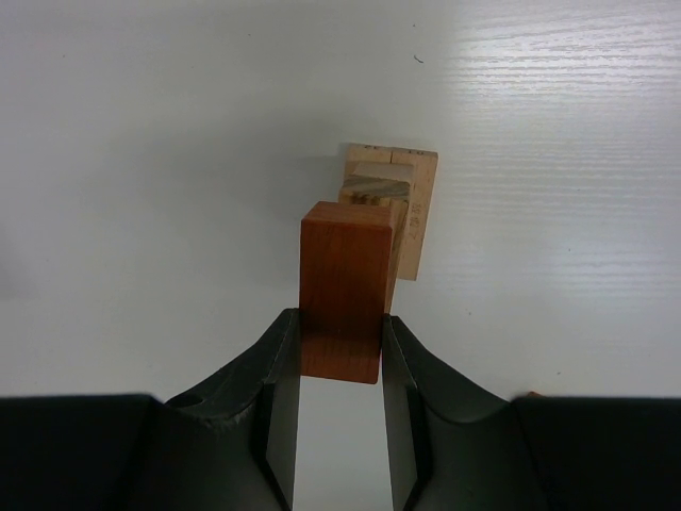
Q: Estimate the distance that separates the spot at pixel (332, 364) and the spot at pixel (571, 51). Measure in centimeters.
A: 18.8
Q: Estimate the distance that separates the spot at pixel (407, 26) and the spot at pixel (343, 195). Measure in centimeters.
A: 10.1
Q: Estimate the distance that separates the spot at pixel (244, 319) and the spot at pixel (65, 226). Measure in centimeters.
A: 14.3
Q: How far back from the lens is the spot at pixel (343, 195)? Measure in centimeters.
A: 17.6
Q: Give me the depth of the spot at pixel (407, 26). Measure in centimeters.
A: 20.9
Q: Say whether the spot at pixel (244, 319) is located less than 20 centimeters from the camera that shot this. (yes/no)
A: No
